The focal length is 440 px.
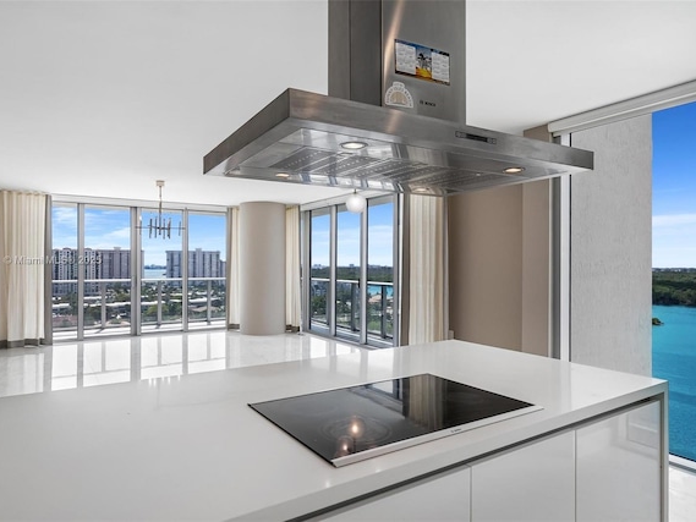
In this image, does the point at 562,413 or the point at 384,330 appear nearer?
the point at 562,413

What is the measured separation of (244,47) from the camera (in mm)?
2411

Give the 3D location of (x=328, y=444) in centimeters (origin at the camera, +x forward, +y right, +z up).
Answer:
(116, -5, -48)

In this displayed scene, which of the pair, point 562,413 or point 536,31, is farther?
point 536,31

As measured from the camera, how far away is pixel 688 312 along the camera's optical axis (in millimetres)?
3382

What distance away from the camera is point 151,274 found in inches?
329

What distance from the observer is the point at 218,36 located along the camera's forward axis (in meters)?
2.29

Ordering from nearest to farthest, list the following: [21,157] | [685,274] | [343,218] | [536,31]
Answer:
[536,31] < [685,274] < [21,157] < [343,218]

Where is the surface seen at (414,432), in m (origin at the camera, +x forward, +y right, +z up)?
(1.26, 0.19, -0.49)

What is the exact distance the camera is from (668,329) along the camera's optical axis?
3.68 m

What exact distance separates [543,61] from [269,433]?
2.48m

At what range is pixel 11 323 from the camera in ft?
22.4

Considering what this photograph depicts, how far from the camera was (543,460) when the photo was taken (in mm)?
1409

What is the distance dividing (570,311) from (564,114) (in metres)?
1.54

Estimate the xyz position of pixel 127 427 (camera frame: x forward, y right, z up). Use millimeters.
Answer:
(1267, -640, -483)

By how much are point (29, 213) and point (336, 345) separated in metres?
5.38

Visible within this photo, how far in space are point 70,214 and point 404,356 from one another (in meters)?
7.54

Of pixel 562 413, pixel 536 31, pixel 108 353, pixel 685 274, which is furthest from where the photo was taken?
pixel 108 353

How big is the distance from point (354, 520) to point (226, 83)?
2686 millimetres

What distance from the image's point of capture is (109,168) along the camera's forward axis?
16.8 feet

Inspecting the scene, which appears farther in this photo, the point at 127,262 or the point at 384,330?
the point at 127,262

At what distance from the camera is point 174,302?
8.60 meters

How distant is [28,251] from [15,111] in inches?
186
